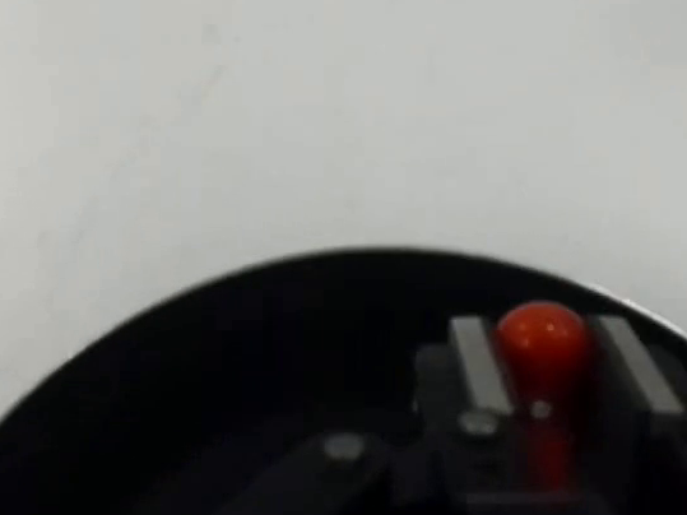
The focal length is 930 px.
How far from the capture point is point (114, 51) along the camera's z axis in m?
0.407

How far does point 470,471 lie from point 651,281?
25.5 centimetres

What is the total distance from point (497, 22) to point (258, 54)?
0.342 ft

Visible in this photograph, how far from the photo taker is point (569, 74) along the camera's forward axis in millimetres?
392

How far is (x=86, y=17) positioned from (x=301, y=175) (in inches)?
4.99

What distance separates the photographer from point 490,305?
0.273 meters

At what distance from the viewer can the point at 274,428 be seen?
310mm

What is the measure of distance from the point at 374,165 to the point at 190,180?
74 mm

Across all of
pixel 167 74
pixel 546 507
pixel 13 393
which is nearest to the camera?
pixel 546 507

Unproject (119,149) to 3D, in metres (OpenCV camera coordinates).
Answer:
(-0.092, -0.044, 0.387)

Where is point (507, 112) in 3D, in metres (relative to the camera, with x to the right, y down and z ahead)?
(0.068, -0.059, 0.385)

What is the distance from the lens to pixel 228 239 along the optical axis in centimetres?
36.6

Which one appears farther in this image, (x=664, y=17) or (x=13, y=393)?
(x=664, y=17)

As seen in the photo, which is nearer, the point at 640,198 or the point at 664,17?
the point at 640,198

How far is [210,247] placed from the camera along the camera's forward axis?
36.5 cm

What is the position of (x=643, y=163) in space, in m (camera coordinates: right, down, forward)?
(0.120, -0.037, 0.372)

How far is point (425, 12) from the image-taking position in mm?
408

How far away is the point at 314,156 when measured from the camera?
1.248 feet

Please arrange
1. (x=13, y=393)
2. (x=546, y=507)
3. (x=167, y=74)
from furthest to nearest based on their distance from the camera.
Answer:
(x=167, y=74), (x=13, y=393), (x=546, y=507)

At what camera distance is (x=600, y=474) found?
157mm

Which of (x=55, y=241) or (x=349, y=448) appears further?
(x=55, y=241)

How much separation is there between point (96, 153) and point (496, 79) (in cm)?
16.9

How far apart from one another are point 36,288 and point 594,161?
8.86 inches
